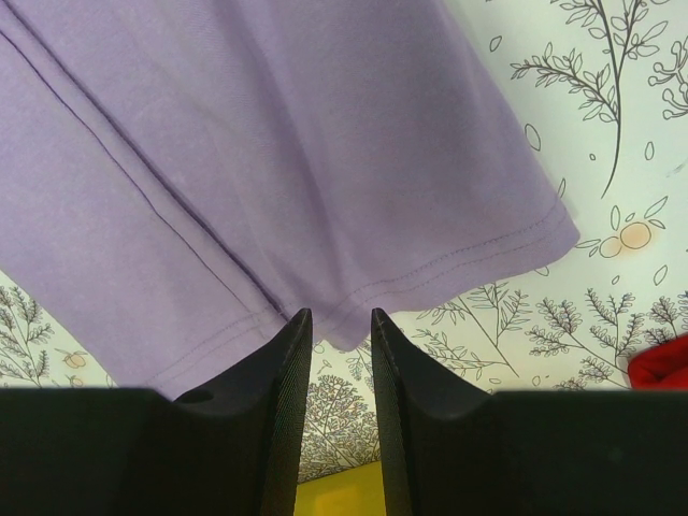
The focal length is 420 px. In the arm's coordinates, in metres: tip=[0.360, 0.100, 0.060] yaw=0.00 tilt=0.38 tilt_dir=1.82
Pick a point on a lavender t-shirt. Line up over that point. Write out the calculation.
Lavender t-shirt: pixel (226, 166)
Where the gripper would land: (351, 256)
Gap right in the picture ~ -0.051 m
Gap up in the picture ~ 0.041 m
Picture right, in the arm's axes = (cos(yaw), sin(yaw)) = (cos(0.00), sin(0.00)) = (1.000, 0.000)
Picture up, in the arm's axes = (-sin(yaw), cos(yaw)) = (0.000, 1.000)
Move = gap right * picture right + gap up * picture up = -0.051 * (1.000, 0.000) + 0.041 * (0.000, 1.000) = (-0.051, 0.041) m
Target = tip + move = (0.360, 0.100) + (-0.051, 0.041) = (0.309, 0.141) m
Length of the move = sqrt((-0.051)**2 + 0.041**2) = 0.065 m
Lined up to begin with (within 0.02 m)? 0.065 >= 0.02, so no
